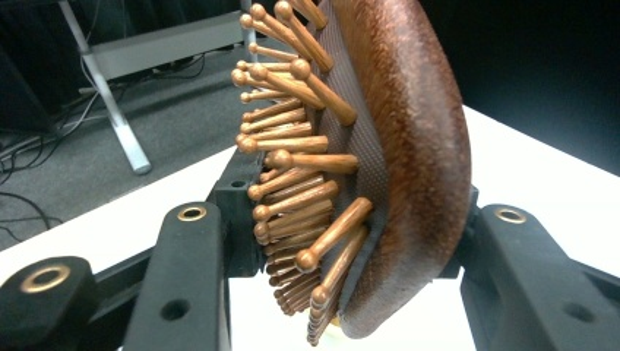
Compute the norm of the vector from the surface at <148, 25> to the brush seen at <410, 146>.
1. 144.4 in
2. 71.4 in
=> 2
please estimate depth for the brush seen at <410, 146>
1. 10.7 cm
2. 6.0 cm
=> 2
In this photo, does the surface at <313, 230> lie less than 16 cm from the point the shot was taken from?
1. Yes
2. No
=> 1
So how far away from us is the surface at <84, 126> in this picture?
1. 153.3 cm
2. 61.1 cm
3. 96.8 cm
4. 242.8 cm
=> 1
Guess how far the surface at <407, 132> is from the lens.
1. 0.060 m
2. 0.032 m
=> 1
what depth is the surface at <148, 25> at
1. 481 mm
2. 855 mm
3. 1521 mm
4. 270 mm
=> 3
